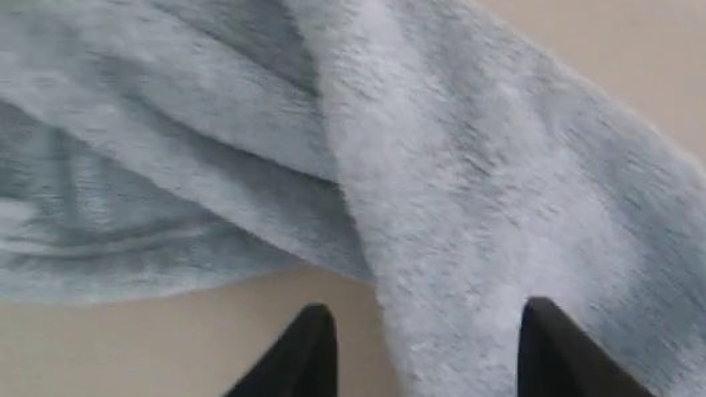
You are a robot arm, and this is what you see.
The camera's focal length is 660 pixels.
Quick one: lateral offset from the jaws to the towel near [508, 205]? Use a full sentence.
To be in line with the towel near [508, 205], the fingertips should slide 2.7 cm right.

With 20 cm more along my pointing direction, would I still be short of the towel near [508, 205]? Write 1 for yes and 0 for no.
0

